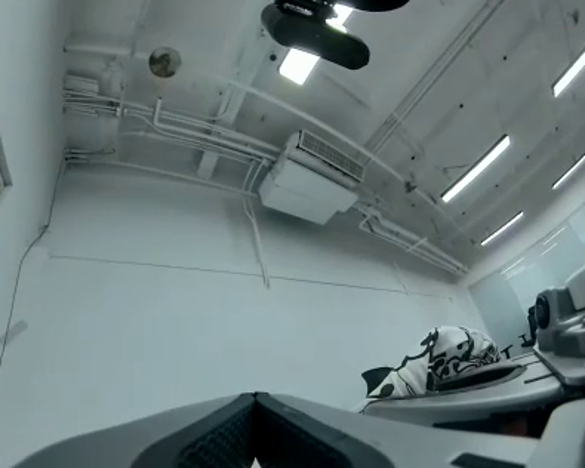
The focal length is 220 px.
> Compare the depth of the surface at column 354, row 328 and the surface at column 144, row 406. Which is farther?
the surface at column 354, row 328
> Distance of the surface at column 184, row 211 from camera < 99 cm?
no
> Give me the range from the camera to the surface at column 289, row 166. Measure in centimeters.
190 cm
